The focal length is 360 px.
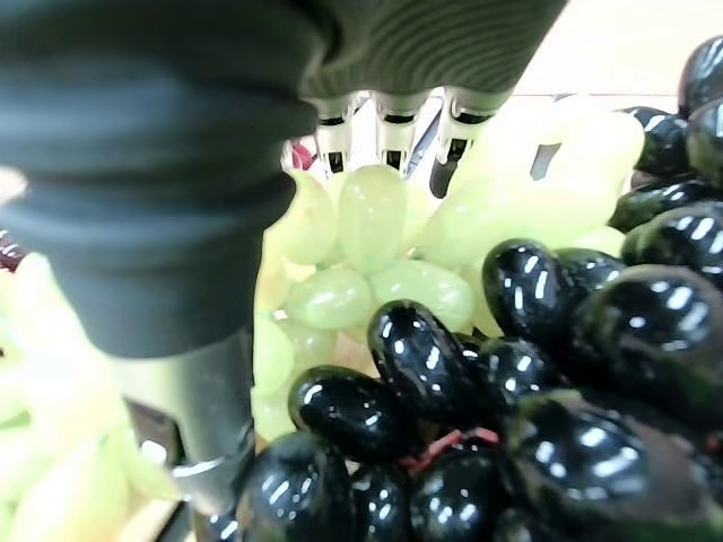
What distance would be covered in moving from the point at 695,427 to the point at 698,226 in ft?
0.161

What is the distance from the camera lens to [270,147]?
5.3 centimetres

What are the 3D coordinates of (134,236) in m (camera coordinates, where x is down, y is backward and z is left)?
(-0.007, -0.048, 0.028)

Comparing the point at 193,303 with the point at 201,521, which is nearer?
the point at 193,303

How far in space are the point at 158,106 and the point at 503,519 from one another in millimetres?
91

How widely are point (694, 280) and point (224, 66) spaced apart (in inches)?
3.66

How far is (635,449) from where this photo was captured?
0.061m

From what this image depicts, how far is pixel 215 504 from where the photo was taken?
0.282 feet

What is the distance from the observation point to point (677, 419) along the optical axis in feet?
0.225

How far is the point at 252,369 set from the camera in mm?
76

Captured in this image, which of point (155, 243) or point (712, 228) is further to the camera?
point (712, 228)

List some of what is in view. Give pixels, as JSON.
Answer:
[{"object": "black grapes", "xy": [530, 374]}, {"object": "green grapes", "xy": [373, 226]}]

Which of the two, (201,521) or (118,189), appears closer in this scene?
(118,189)

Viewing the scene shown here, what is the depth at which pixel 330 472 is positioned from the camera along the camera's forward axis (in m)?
0.083

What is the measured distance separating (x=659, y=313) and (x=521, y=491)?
45mm

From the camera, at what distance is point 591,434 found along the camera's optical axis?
2.55 inches

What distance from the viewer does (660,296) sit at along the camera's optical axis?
0.072 m

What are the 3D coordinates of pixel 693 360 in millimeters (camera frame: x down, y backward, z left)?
(13, -66, -65)
